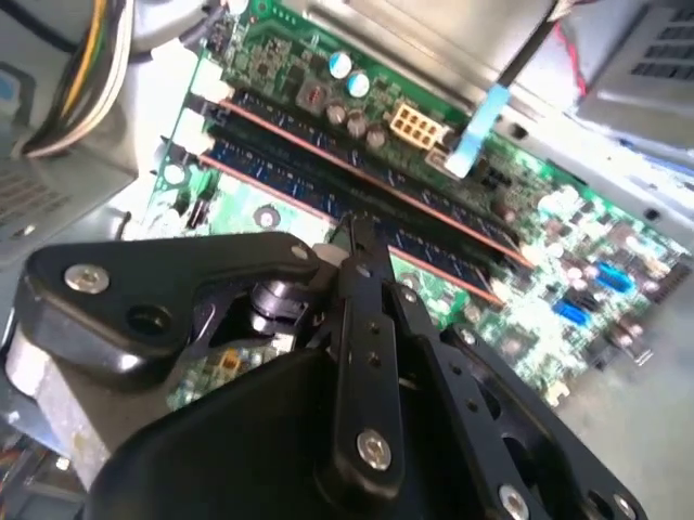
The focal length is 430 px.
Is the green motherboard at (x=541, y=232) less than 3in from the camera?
Nope.
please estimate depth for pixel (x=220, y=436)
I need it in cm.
6.1cm from the camera.
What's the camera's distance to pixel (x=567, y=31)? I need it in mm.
176mm or so.
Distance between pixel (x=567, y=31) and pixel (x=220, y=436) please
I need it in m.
Looks like 0.199m.
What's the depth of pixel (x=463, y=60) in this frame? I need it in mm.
Pixel (x=463, y=60) sits about 180mm away.
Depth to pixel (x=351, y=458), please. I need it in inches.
That's 2.3in.
